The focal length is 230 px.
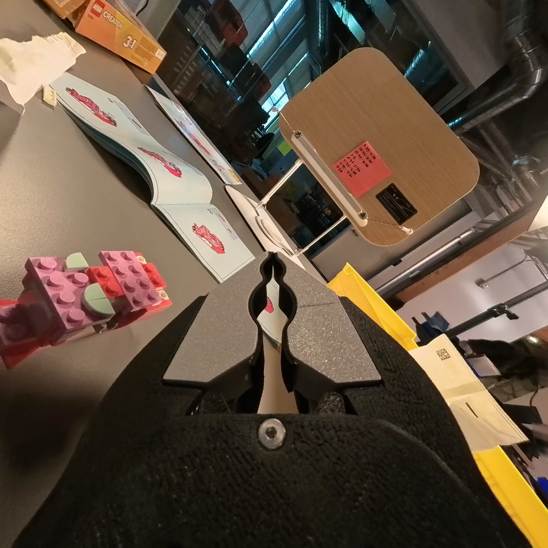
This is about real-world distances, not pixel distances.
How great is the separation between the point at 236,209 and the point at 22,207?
31.7 cm

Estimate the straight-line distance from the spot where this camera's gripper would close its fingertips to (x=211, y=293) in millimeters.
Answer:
65

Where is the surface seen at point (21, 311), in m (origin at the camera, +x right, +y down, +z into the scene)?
(-0.099, 0.015, 0.090)

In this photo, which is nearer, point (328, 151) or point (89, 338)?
point (89, 338)

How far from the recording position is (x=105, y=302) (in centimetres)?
9.4

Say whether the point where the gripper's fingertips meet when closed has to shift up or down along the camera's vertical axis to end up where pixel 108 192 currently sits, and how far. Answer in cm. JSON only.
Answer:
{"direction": "up", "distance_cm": 5.5}

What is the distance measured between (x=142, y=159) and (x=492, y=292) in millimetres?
5767

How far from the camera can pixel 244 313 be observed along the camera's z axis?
88mm

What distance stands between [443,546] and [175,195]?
293mm

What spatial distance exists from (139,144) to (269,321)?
0.248m

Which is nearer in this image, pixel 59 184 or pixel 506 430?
pixel 59 184

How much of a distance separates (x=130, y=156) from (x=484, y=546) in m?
0.293

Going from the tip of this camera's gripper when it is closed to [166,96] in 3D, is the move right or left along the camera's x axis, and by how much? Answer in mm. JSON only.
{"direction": "left", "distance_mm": 253}

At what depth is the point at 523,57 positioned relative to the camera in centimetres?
183.4

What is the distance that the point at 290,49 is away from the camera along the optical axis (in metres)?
4.756

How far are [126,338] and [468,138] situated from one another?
408.3 cm

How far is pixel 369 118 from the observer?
0.427m

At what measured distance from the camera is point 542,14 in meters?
1.761

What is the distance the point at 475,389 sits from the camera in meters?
0.245

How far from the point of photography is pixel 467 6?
194.4cm

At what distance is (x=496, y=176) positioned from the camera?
3.137 m

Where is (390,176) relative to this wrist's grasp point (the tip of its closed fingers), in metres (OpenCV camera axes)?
(0.212, -0.164, 0.266)

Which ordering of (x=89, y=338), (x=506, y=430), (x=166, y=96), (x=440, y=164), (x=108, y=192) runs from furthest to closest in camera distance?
(x=166, y=96) → (x=440, y=164) → (x=506, y=430) → (x=108, y=192) → (x=89, y=338)

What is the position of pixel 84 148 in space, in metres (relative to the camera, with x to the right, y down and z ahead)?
(-0.169, -0.112, 0.205)

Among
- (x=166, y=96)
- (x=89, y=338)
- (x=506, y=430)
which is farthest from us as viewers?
(x=166, y=96)

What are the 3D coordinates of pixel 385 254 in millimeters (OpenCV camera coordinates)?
(1928, -332, 3967)
